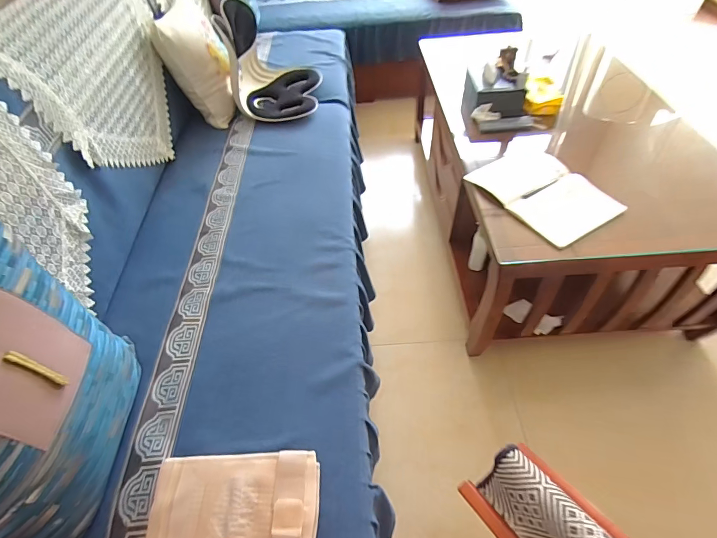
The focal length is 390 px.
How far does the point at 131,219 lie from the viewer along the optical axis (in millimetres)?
1104

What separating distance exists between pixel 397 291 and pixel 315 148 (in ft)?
2.128

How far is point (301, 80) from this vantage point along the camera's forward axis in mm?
1669

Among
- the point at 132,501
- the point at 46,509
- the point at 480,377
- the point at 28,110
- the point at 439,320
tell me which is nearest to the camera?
the point at 46,509

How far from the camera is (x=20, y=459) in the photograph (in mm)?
529

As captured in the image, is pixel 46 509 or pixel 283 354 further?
pixel 283 354

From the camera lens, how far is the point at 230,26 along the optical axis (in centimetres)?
144.5

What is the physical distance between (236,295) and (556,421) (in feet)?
4.971

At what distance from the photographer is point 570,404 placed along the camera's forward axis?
1646 millimetres

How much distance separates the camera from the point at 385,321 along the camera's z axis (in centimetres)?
146.6

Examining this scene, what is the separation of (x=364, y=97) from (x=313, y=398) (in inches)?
85.80

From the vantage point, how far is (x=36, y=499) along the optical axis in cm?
55.5

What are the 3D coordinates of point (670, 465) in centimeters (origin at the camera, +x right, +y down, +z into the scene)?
(112.6, 70.8, 136.5)

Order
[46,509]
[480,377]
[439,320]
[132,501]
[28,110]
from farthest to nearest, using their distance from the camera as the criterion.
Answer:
[439,320], [480,377], [28,110], [132,501], [46,509]

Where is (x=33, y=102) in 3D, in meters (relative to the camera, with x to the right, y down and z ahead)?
(-0.686, -0.350, 0.835)

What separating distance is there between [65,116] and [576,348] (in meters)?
1.881

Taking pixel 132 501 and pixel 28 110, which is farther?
pixel 28 110

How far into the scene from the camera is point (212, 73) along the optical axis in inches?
56.76

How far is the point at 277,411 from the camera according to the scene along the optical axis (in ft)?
2.466

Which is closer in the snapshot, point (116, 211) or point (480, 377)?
point (116, 211)

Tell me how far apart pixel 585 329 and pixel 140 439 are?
1208 millimetres

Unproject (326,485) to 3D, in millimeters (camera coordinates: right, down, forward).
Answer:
(-57, 393, 691)

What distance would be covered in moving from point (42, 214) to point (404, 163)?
6.211 ft
